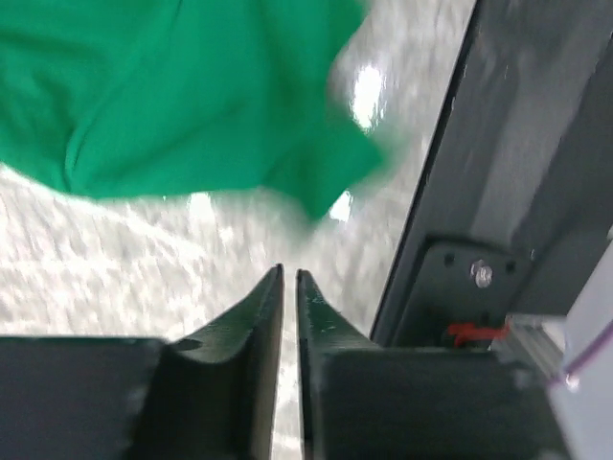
1. What is the depth value of the spot at pixel column 337, row 96?
~185 millimetres
2. What distance is the spot at pixel column 22, row 358 from the camera at?
~33 millimetres
3. Does the spot at pixel column 54, row 223 appear closer to the camera than the spot at pixel column 587, row 59 in this picture?
no
4. The spot at pixel column 417, row 144 and the spot at pixel column 333, row 312: which of them is farther from the lens?
the spot at pixel column 417, row 144
5. how far is it the spot at pixel column 417, row 144 to the spot at pixel column 212, row 185
~112 millimetres
6. Range to the spot at pixel column 212, row 185?
~204 millimetres
